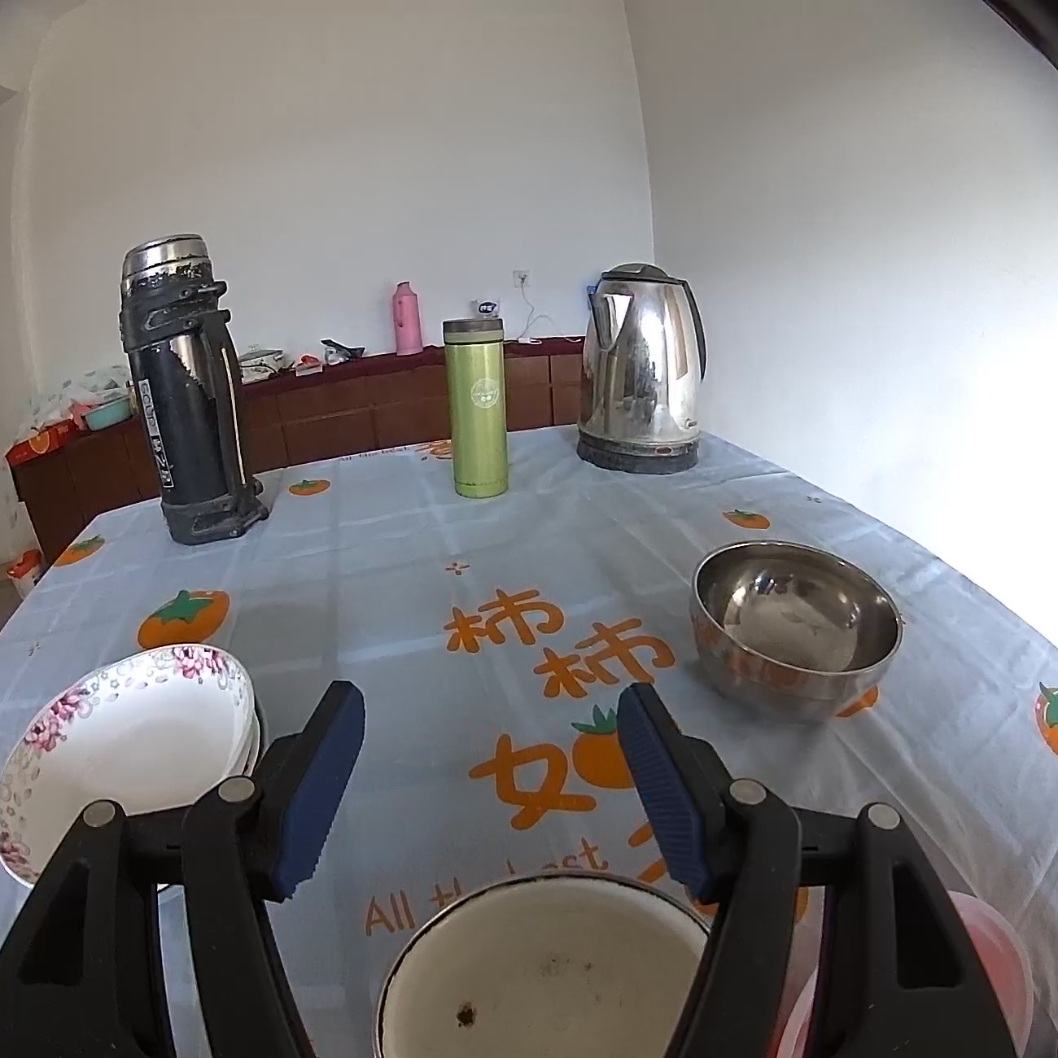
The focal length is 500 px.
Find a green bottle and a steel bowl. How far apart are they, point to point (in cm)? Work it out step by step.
Green bottle: at (475, 343), depth: about 45.5 cm
Steel bowl: at (797, 633), depth: about 24.6 cm
Difference in the image plane: about 31.5 cm
Depth difference = 45.5 - 24.6 = 20.9 cm
Distance = sqrt(difference in the image plane^2 + depth difference^2) = sqrt(31.5^2 + 20.9^2) = 37.8 cm
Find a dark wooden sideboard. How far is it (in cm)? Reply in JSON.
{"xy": [381, 402], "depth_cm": 209.1}
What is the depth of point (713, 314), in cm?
203.6
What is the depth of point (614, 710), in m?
0.256
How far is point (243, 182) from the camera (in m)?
1.714
